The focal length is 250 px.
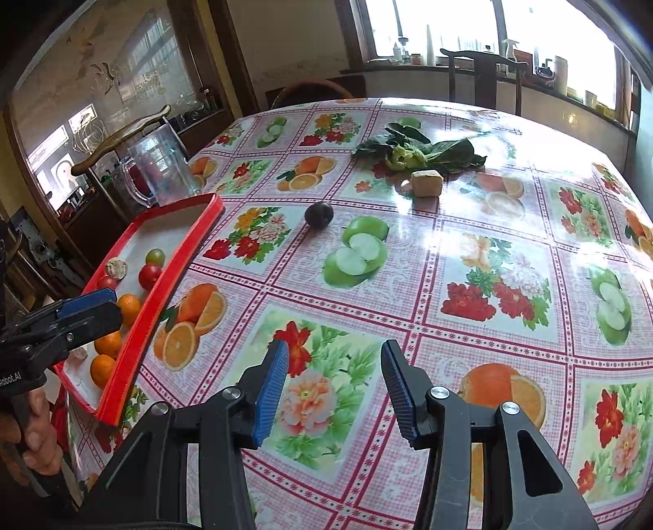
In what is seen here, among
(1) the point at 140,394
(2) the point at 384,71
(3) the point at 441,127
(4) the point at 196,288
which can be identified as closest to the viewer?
(1) the point at 140,394

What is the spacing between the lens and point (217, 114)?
1.20 m

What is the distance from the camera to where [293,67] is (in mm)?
1257

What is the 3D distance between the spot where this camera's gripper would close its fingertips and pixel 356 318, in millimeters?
47

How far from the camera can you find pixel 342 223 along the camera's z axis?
24.2 cm

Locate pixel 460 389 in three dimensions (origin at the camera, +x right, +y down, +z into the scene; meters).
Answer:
(0.076, 0.065, 0.126)

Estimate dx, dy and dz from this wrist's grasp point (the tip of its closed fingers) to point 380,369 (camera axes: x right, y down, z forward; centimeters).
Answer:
(2.8, 1.8, 1.7)

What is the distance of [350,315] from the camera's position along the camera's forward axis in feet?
0.57

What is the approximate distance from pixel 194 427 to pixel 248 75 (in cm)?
198.2

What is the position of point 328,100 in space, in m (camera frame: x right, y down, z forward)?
(-0.029, -1.217, 1.373)

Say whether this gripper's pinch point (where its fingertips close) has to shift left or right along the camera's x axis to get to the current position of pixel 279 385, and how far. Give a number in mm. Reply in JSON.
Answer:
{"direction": "left", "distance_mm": 24}

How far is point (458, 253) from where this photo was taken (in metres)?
0.19

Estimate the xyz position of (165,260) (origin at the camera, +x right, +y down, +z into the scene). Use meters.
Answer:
(-0.215, -0.026, 0.268)

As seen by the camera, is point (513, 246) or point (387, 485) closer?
point (387, 485)

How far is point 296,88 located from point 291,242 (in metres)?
1.76

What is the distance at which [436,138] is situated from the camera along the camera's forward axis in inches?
12.00

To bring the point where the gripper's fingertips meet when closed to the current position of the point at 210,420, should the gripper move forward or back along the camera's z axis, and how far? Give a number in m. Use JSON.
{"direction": "back", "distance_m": 0.068}

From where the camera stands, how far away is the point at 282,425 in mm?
132

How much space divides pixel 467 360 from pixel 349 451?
90mm

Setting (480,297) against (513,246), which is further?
(513,246)

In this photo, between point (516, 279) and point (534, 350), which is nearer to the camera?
point (534, 350)

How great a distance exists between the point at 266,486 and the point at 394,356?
0.11 meters

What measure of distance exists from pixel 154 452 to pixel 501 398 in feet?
0.55

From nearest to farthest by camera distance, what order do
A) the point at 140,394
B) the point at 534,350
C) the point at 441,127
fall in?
the point at 534,350 → the point at 140,394 → the point at 441,127

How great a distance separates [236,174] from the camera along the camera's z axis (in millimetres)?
386

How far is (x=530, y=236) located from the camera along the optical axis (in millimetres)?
184

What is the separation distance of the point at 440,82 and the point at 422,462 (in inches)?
61.83
